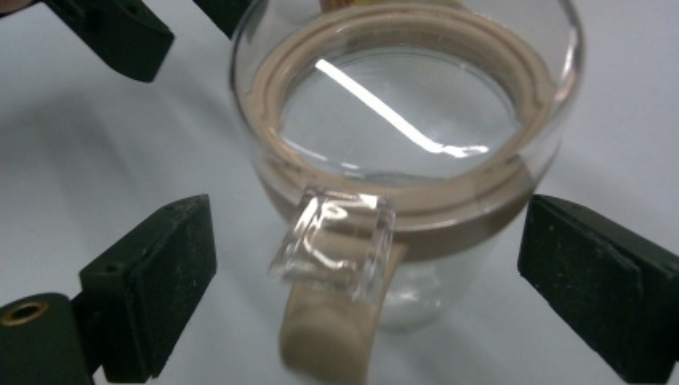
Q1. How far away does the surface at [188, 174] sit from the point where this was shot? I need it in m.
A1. That's 0.204 meters.

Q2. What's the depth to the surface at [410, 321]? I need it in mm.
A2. Somewhere near 146 millimeters.

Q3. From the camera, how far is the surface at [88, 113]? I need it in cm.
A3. About 24.5 centimeters.

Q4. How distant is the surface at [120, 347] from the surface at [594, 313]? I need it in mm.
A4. approx 93 millimeters

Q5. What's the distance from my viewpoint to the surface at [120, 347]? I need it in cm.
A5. Somewhere near 6.3 centimeters.

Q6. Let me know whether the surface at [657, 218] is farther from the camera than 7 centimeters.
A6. Yes

